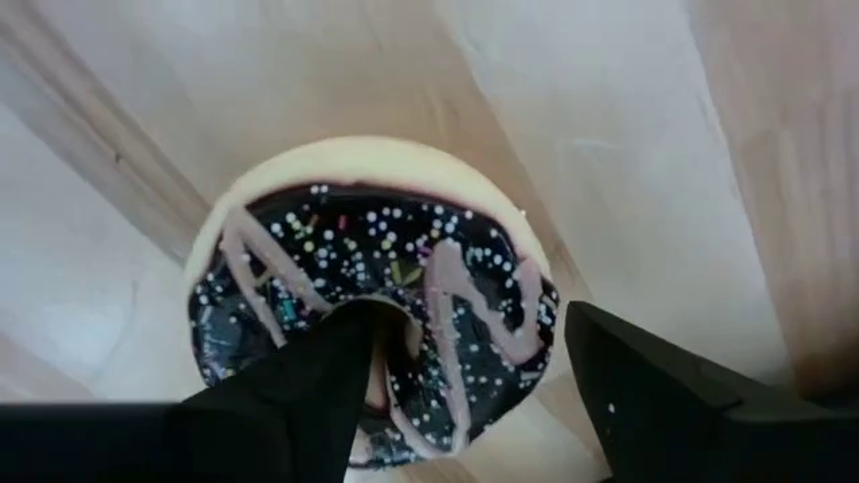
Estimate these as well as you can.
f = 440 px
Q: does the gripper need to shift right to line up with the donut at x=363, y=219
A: No.
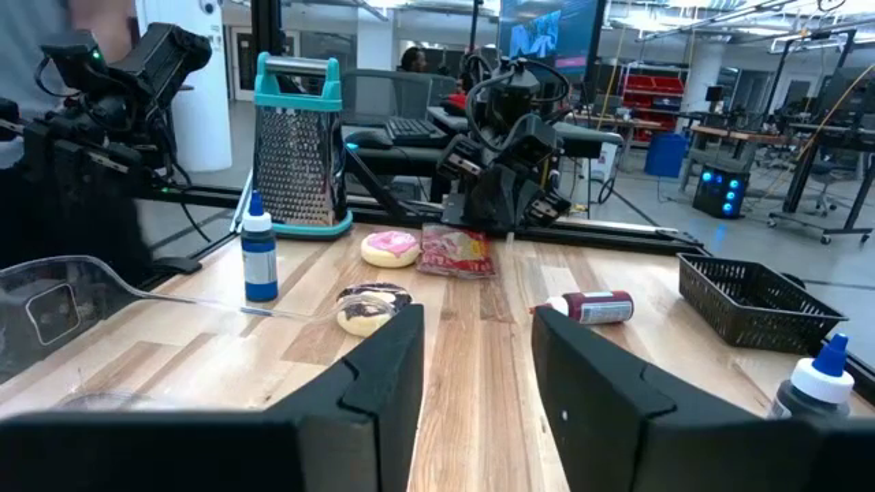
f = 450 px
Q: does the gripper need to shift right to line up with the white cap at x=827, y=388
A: Yes.
